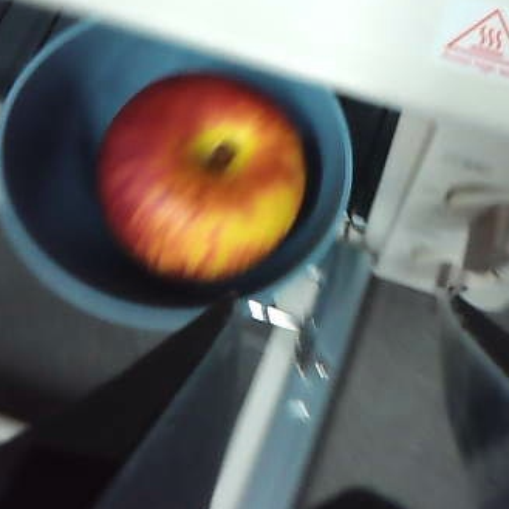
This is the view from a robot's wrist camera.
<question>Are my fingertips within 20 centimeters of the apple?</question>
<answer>Yes.</answer>
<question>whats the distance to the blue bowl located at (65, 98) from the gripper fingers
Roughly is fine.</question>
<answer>17 centimeters.</answer>
